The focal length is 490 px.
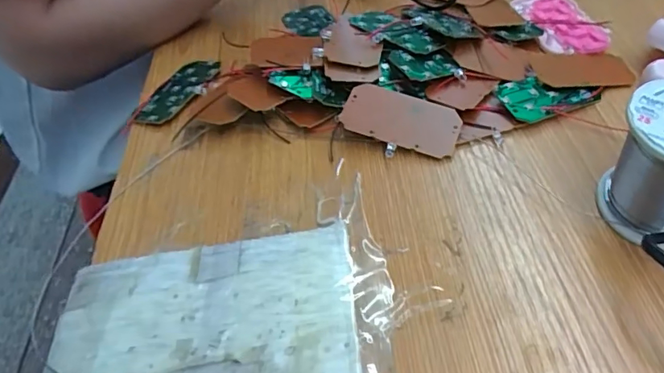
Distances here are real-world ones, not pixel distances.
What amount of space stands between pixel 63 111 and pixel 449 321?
490mm

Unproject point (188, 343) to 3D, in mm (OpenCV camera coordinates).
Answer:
(-63, 72, 239)

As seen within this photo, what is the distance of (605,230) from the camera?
243 mm

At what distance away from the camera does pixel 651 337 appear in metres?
0.204

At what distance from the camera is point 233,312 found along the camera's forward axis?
24.5 centimetres

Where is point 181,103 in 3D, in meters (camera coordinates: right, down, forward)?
(-0.102, -0.058, 0.363)

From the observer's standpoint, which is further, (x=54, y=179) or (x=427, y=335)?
(x=54, y=179)

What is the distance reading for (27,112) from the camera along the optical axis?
22.78 inches

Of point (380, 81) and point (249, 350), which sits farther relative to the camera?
point (380, 81)

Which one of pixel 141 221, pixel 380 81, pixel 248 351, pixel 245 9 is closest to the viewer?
pixel 248 351

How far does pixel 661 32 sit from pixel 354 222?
0.245m

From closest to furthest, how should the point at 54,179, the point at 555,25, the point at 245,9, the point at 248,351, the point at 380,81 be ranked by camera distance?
1. the point at 248,351
2. the point at 380,81
3. the point at 555,25
4. the point at 245,9
5. the point at 54,179

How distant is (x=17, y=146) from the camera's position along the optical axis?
617 millimetres

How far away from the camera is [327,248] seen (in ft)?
0.856

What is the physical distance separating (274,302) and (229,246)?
46 millimetres

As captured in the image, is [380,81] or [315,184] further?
[380,81]

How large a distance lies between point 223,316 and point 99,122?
385 mm

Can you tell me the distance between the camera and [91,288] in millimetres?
270

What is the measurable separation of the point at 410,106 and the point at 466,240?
3.96 inches

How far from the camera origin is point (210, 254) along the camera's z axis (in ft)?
0.889

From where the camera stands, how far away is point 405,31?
0.360 meters

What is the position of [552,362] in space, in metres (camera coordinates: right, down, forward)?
(0.098, 0.078, 0.205)

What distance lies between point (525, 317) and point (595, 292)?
3.9cm
